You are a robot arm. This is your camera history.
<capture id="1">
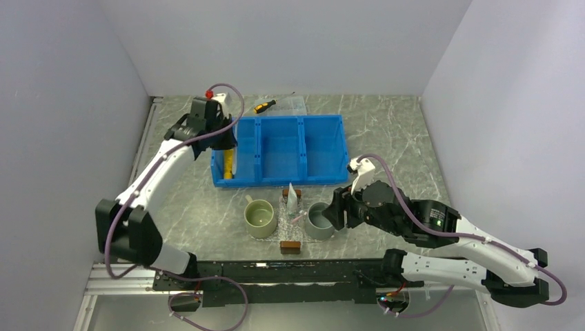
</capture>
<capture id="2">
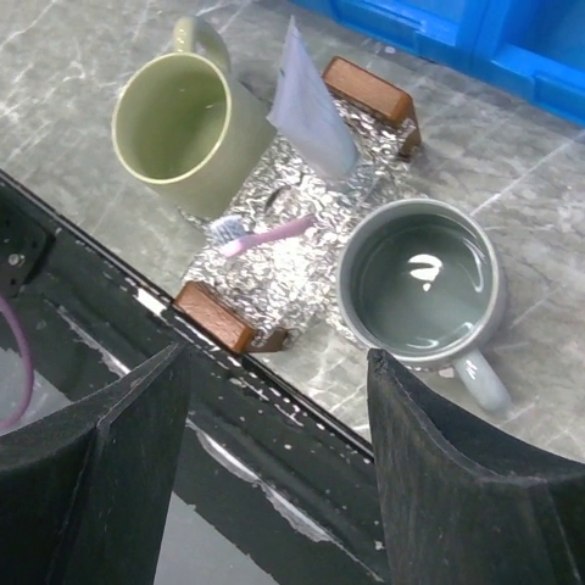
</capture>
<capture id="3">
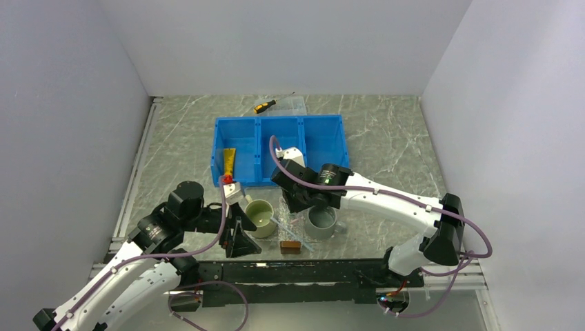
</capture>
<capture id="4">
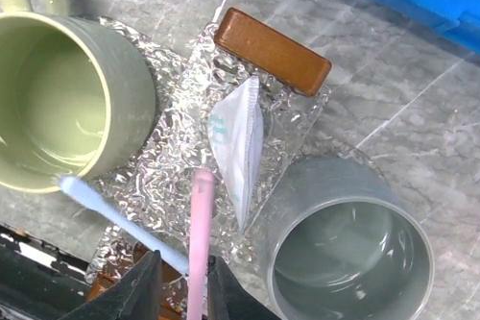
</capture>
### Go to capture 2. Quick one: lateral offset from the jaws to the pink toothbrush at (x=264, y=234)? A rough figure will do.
14 millimeters to the left

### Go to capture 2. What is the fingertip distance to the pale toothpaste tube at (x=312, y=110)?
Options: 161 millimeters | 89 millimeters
161 millimeters

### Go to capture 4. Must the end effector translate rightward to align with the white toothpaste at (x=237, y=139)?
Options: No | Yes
Yes

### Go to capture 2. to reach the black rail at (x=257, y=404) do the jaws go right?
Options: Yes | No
No

